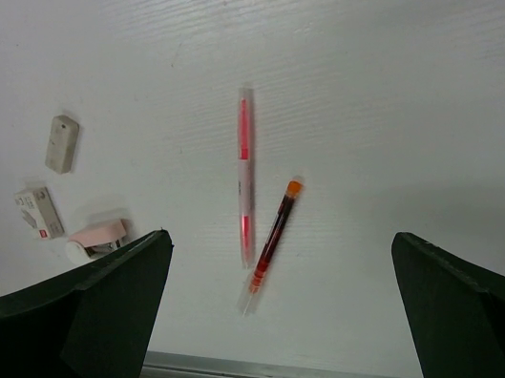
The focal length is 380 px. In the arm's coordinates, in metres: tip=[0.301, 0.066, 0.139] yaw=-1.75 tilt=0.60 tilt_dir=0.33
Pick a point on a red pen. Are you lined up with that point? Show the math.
Red pen: pixel (245, 108)
Where the gripper would land if lowered vertically: (342, 155)
Error right in the image ≈ -0.074 m
Error up in the image ≈ 0.031 m
Image right, in the arm's axes = (cos(yaw), sin(yaw)) = (cos(-1.75), sin(-1.75)) = (-0.178, -0.984)
Image up, in the arm's axes = (-sin(yaw), cos(yaw)) = (0.984, -0.178)
Move = error right × image right + error up × image up = -0.074 × (-0.178, -0.984) + 0.031 × (0.984, -0.178) = (0.044, 0.067) m
Target = tip + move = (0.301, 0.066) + (0.044, 0.067) = (0.345, 0.133) m
Length of the move = √(0.044² + 0.067²) = 0.080 m
Lined up (within 0.02 m)? 0.080 ≥ 0.02, so no
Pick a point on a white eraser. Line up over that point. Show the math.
White eraser: pixel (65, 129)
Where the gripper would land if lowered vertically: (342, 155)
Error right in the image ≈ -0.248 m
Error up in the image ≈ 0.009 m
Image right, in the arm's axes = (cos(yaw), sin(yaw)) = (cos(-1.75), sin(-1.75)) = (-0.178, -0.984)
Image up, in the arm's axes = (-sin(yaw), cos(yaw)) = (0.984, -0.178)
Move = error right × image right + error up × image up = -0.248 × (-0.178, -0.984) + 0.009 × (0.984, -0.178) = (0.053, 0.242) m
Target = tip + move = (0.301, 0.066) + (0.053, 0.242) = (0.354, 0.308) m
Length of the move = √(0.053² + 0.242²) = 0.248 m
Lined up before moving (within 0.02 m)? 0.248 ≥ 0.02, so no
